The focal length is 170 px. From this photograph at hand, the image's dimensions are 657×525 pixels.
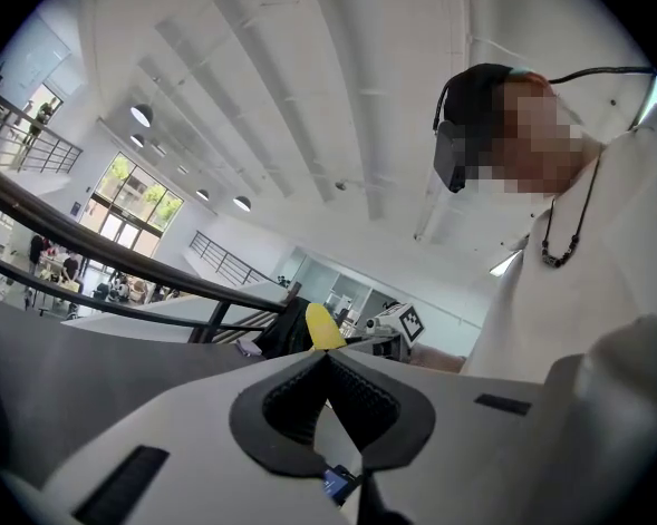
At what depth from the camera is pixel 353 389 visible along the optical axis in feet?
0.25

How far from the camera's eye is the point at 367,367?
80mm

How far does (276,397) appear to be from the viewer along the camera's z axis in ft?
0.19

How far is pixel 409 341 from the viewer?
0.921 ft

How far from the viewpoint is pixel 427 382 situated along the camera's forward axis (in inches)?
2.35

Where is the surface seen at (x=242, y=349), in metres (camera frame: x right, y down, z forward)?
(-0.476, 0.478, 0.809)

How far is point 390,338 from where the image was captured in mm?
278

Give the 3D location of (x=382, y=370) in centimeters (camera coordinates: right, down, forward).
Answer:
(2.8, 5.6, 7.6)

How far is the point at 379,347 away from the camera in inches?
10.86

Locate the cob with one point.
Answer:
(321, 328)

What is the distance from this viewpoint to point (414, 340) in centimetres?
28.6

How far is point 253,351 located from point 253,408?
100.3cm
